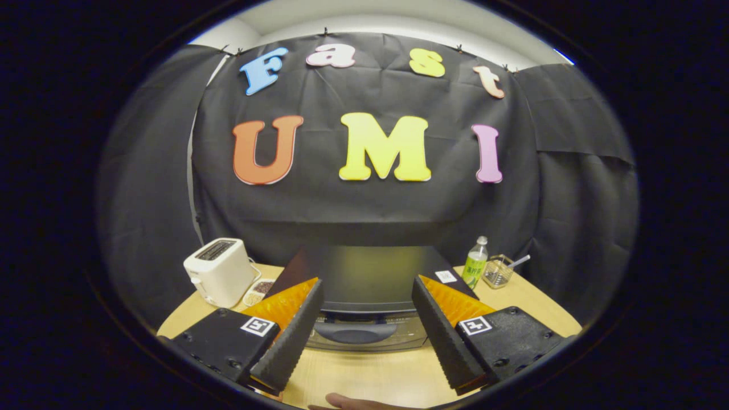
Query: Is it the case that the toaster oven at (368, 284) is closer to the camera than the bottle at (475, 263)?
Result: yes
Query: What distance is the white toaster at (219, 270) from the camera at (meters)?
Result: 0.312 meters
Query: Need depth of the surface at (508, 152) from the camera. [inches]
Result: 26.7 inches
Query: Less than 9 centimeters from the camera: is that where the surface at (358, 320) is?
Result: no
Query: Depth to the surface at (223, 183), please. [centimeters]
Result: 57.2 centimeters
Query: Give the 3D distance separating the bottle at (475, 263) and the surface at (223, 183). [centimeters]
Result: 92.6 centimeters
